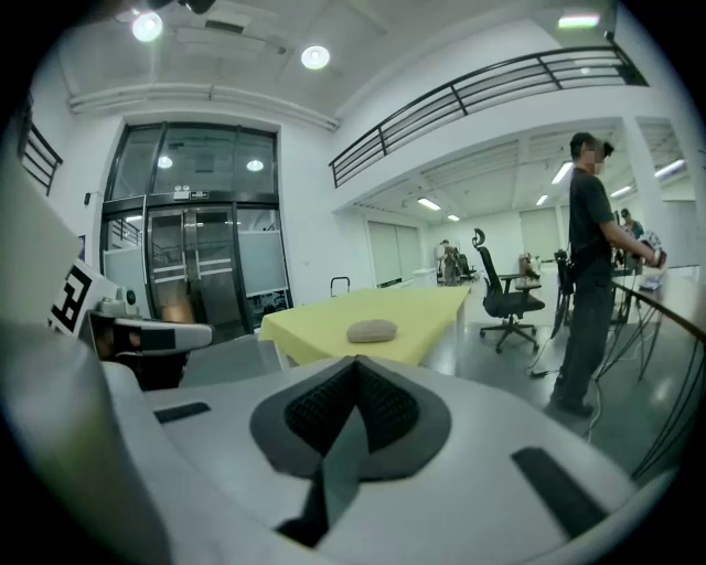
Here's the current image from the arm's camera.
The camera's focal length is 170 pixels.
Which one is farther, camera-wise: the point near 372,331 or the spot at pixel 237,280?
the spot at pixel 237,280
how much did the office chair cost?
the photo doesn't show a price, so i can't tell.
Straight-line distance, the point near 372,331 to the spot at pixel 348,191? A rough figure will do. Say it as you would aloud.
twelve feet
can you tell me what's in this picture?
it's a fisheye view from a gripper facing a table with a yellow cover and a tan oval object on it, in a big white room with a person standing on the right, an office chair and glass doors at the back.
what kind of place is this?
a large indoor workspace, like an office or lab
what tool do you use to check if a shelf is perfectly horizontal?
a spirit level
